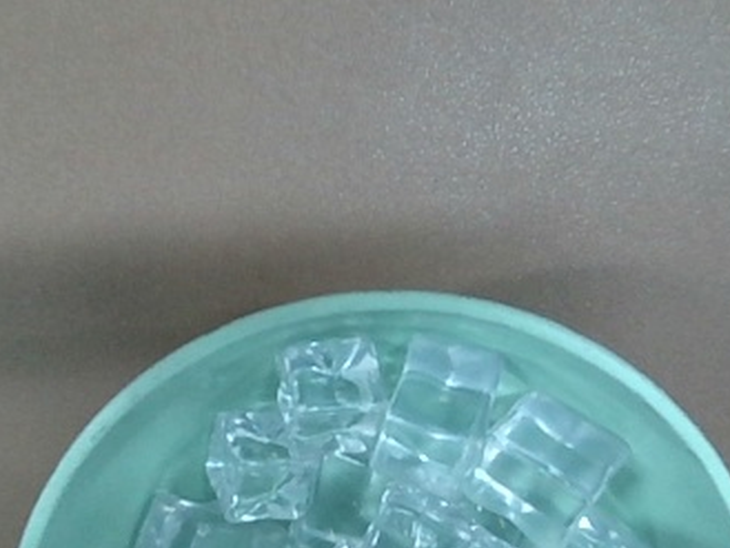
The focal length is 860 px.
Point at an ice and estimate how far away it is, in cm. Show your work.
Pixel: (549, 462)
Edge pixels: (509, 515), (579, 415)
Size in pixels = √((579 - 509)² + (515 - 415)²) = 122 px
Real size ≈ 2.4 cm
Depth = focal length · real size / size in pixels = 860 · 2.4 / 122 = 16.9 cm
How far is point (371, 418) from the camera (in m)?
0.170
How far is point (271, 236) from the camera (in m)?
0.187
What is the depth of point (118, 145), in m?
0.184
